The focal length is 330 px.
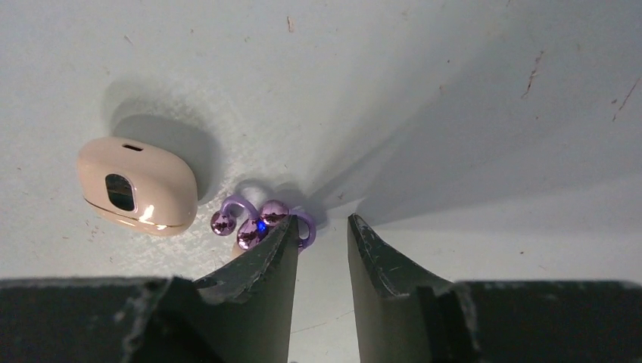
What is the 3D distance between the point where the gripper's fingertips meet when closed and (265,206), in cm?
2.8

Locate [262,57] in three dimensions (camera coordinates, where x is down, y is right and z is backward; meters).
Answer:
(-0.045, -0.022, -0.116)

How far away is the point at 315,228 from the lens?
0.508ft

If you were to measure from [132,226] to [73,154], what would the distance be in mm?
54

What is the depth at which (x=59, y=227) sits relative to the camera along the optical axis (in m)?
0.205

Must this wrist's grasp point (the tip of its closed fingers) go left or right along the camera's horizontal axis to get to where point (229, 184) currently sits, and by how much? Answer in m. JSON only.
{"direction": "left", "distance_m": 0.044}

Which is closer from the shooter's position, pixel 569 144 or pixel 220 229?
pixel 569 144

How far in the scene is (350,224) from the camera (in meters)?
0.136

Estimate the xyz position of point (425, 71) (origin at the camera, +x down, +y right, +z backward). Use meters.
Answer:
(-0.037, 0.034, -0.107)

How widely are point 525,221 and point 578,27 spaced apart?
0.072 meters

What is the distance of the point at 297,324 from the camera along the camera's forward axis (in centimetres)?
20.9

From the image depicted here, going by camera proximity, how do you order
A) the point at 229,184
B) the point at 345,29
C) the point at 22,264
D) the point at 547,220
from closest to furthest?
the point at 345,29 < the point at 547,220 < the point at 229,184 < the point at 22,264

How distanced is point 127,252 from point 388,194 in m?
0.169

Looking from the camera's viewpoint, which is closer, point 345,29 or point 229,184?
point 345,29

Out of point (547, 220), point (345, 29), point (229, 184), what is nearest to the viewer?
point (345, 29)

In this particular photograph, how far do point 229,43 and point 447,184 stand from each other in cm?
9.8

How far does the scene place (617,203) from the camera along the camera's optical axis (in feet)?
0.388

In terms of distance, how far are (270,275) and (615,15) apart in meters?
0.116

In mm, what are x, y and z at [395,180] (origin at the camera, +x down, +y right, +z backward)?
(-1, 29, -132)

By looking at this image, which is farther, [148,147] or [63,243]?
[63,243]

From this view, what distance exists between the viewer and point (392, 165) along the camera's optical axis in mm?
129

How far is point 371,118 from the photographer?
12.0cm

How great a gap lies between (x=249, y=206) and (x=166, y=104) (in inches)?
2.23

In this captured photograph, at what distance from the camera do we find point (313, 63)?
11.3 centimetres

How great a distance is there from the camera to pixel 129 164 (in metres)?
0.132

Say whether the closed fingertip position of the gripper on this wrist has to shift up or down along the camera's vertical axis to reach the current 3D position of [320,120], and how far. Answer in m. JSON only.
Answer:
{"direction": "up", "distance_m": 0.041}

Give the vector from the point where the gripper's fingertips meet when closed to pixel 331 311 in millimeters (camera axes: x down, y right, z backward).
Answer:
(60, 5, -44)
